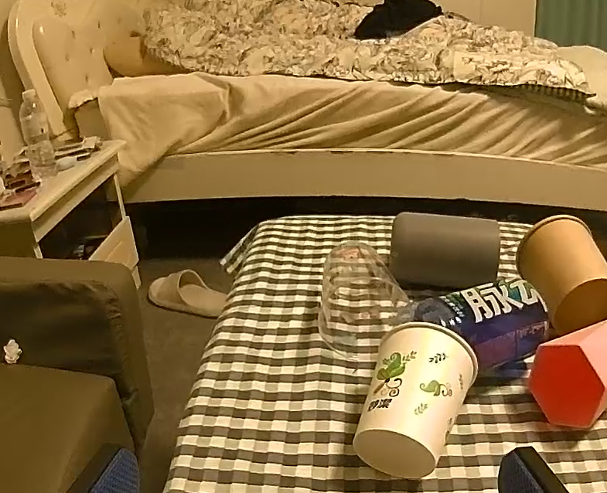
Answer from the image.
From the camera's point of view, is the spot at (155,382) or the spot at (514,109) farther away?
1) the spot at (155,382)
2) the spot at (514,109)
2) the spot at (514,109)
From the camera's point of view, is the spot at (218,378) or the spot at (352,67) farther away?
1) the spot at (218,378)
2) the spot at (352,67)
2) the spot at (352,67)
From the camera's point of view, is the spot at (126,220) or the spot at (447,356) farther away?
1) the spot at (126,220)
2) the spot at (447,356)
1) the spot at (126,220)
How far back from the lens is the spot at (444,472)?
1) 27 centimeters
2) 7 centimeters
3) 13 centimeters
1) 27 centimeters
